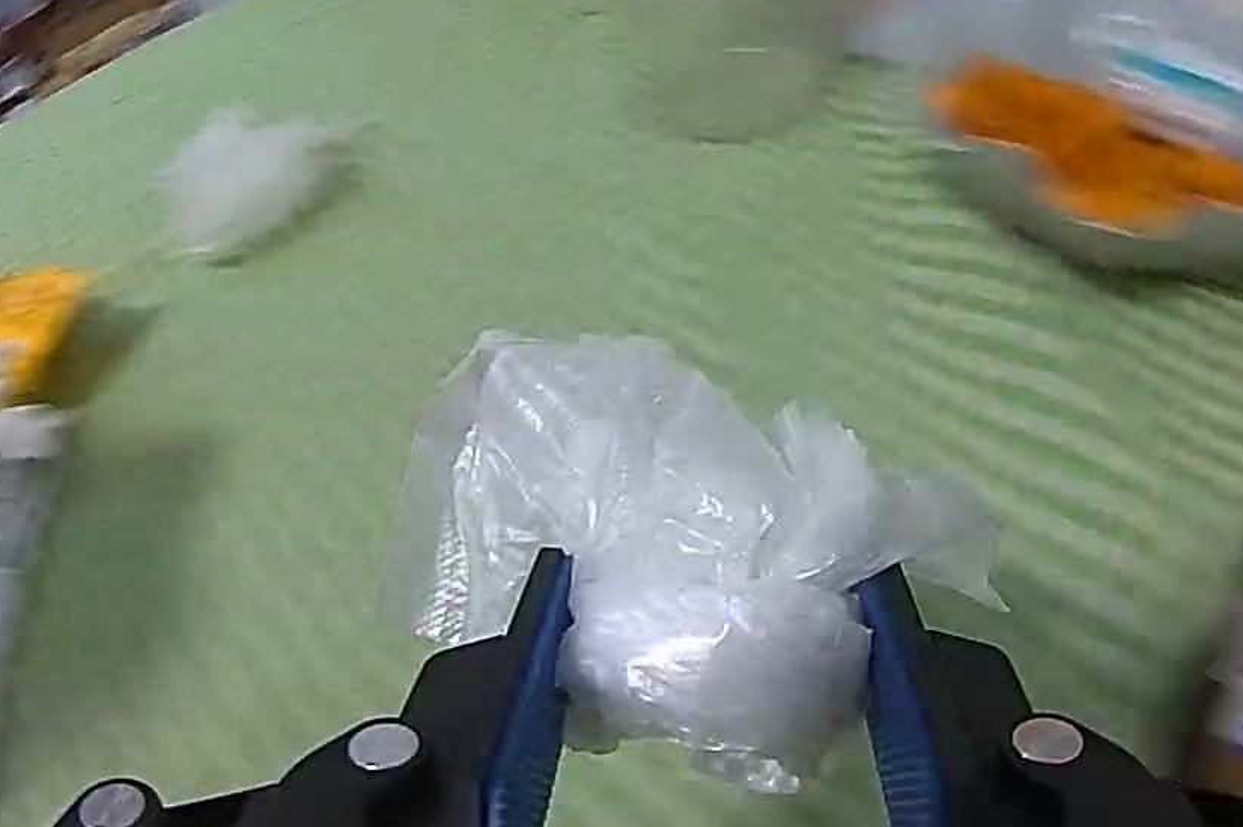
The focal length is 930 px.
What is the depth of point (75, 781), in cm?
19.3
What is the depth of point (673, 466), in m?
0.114
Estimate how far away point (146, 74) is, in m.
0.557
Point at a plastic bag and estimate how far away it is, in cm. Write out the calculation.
Position in the image: (720, 542)
Opposite edges: (614, 743), (748, 420)
Apparent size = √((748 − 614)² + (743 − 420)²) = 350 px
Physical size ≈ 4.3 cm
Distance from the camera = focal length × physical size ÷ apparent size = 930 × 4.3 ÷ 350 = 11.4 cm
